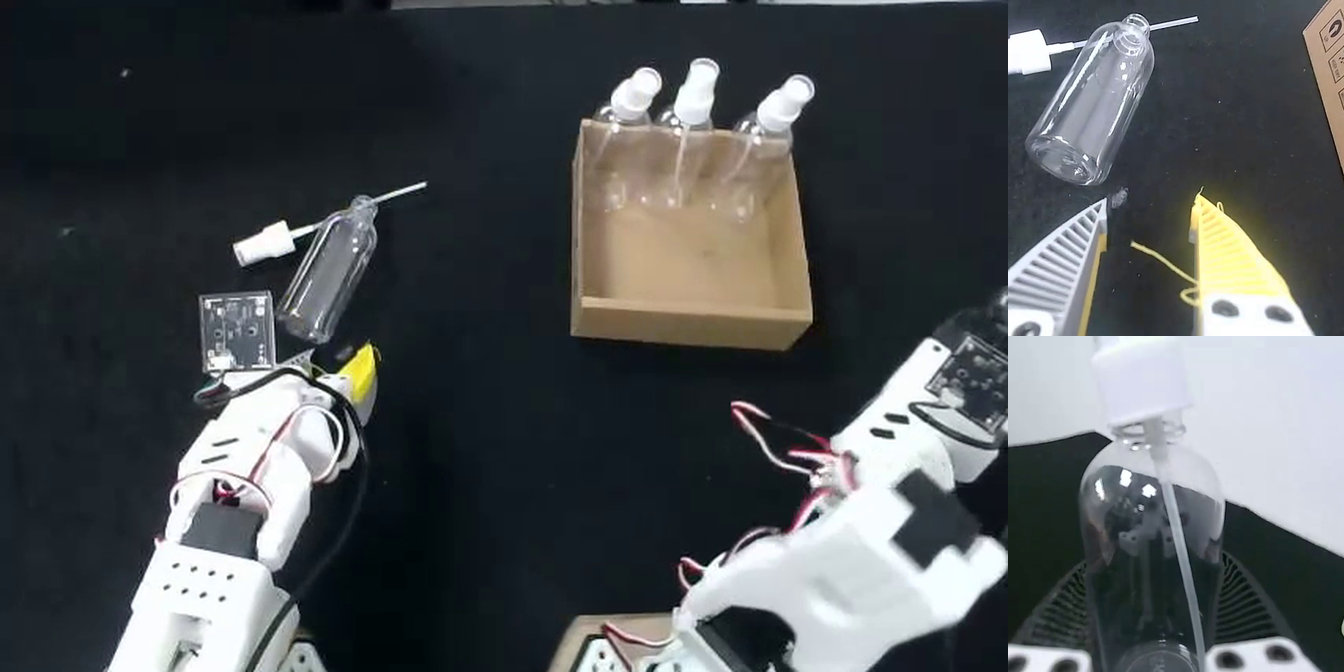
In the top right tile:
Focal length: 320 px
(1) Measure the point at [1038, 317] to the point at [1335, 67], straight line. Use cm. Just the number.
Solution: 28.1
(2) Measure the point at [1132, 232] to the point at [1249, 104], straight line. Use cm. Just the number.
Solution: 14.1
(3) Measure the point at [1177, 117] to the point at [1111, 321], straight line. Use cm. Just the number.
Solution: 13.7
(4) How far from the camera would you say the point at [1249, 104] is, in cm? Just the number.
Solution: 25.6
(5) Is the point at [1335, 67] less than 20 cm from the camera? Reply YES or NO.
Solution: NO
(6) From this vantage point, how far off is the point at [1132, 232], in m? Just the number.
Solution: 0.181
